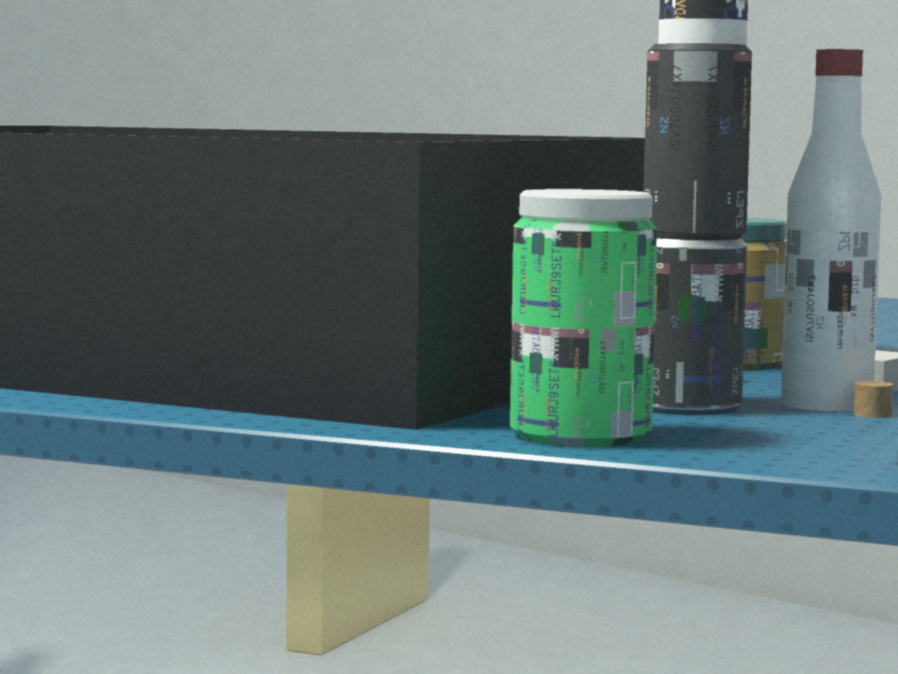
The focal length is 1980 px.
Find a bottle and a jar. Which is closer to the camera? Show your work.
Bottle: pixel (832, 248), depth: about 126.2 cm
Jar: pixel (583, 317), depth: about 110.9 cm
Compare the depths: 110.9 < 126.2
Closer: jar
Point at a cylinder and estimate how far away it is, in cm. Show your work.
Pixel: (873, 399)
Edges: (873, 381), (873, 417)
Size in the image = 417 - 381 = 36 px
True size: about 2.2 cm
Depth = focal length * true size / size in the image = 1980 * 2.2 / 36 = 121.0 cm
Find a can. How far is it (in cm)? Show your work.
Pixel: (698, 139)
Edges: (694, 240), (699, 43)
Size in the image = sqrt((699 - 694)^2 + (240 - 43)^2) = 197 px
True size: about 12.1 cm
Depth = focal length * true size / size in the image = 1980 * 12.1 / 197 = 121.6 cm
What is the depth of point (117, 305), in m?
1.269
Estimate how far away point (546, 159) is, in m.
1.311
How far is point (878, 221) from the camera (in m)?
1.275
